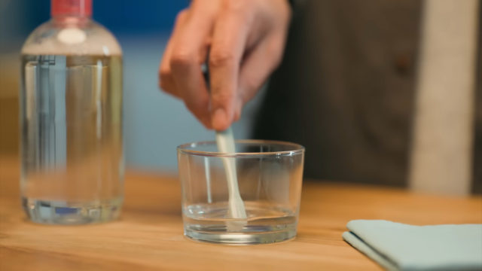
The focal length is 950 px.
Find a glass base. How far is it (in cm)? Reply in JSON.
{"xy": [239, 235], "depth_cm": 62.8}
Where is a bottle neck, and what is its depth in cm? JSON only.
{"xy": [71, 20], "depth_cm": 70.7}
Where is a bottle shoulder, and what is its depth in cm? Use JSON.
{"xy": [71, 39], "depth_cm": 69.6}
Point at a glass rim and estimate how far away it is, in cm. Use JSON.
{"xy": [238, 154], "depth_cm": 61.7}
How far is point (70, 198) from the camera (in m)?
0.696
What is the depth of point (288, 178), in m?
0.635
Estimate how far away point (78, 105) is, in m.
0.698
